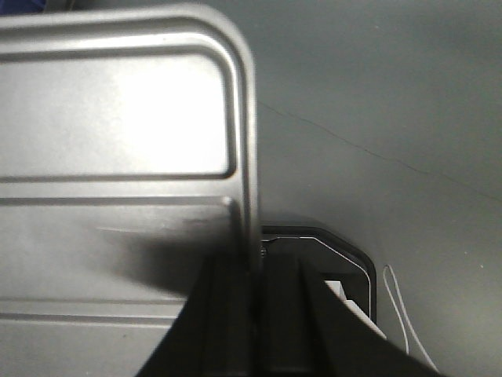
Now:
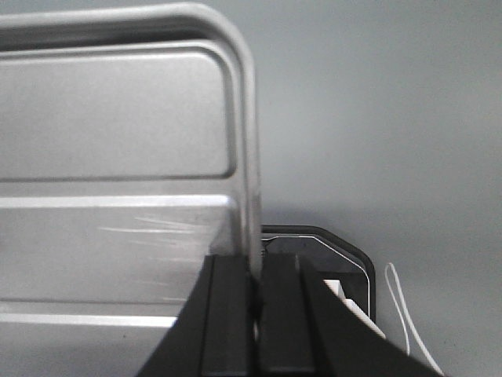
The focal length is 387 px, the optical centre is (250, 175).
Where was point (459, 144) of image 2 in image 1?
[458, 146]
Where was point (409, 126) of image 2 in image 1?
[409, 128]
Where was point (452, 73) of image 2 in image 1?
[453, 75]
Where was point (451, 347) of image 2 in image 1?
[449, 348]
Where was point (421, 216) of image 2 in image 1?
[420, 217]
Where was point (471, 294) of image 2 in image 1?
[470, 296]
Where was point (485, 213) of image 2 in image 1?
[484, 214]
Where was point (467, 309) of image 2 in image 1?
[465, 310]
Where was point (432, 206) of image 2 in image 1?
[431, 207]
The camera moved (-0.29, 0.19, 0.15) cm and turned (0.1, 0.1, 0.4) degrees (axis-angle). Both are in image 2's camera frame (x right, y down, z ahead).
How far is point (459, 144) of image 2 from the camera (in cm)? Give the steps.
Match in image 1: (458, 146)
Lens distortion: small
Corrected for the turn = (458, 146) rotated by (-0.1, -0.1, -0.4) degrees = (457, 145)
Shift in x = 457 − 459 = -2 px, too small to triangulate
Depth by eye ≈ 89.9 cm
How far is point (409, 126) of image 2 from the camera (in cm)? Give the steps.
Match in image 1: (409, 128)
Lens distortion: small
Corrected for the turn = (409, 128) rotated by (-0.1, -0.1, -0.4) degrees = (408, 128)
Shift in y = 128 − 126 = 2 px, too small to triangulate
Depth by eye ≈ 88.3 cm
